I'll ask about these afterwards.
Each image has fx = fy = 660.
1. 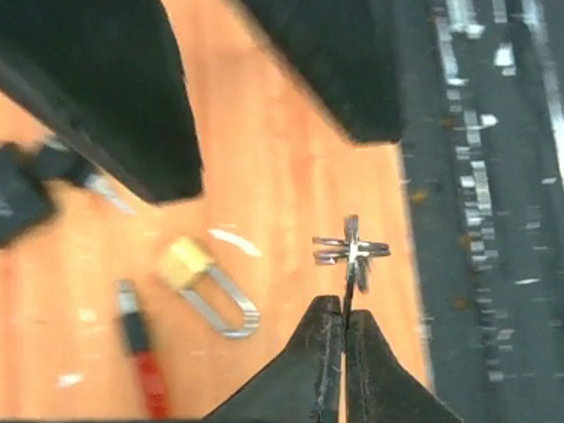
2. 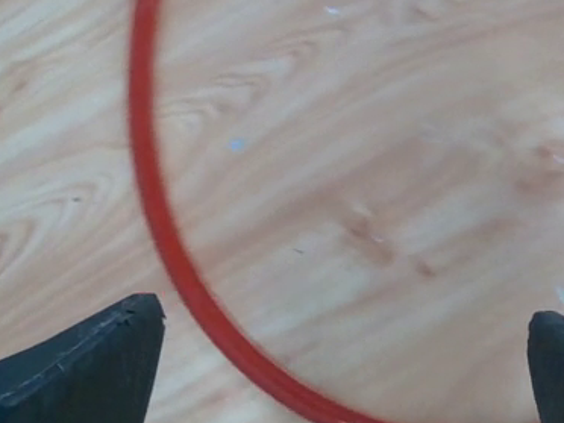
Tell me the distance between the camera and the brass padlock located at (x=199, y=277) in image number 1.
Approximately 16.6in
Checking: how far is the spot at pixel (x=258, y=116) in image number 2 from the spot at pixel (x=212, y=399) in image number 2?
Approximately 5.5in
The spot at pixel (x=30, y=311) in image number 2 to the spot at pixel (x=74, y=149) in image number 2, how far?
Approximately 3.3in
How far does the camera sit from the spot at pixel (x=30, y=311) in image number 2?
Approximately 13.2in
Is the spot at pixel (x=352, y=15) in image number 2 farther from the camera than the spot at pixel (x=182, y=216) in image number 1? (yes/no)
No
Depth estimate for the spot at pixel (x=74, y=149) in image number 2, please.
Approximately 13.8in
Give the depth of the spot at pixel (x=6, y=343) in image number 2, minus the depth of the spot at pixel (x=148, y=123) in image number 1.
8.8in
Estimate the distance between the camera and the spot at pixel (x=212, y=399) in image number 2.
Approximately 12.1in
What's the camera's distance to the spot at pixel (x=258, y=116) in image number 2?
Approximately 13.0in
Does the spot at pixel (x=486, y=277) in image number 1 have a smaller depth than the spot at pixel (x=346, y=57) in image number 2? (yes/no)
No
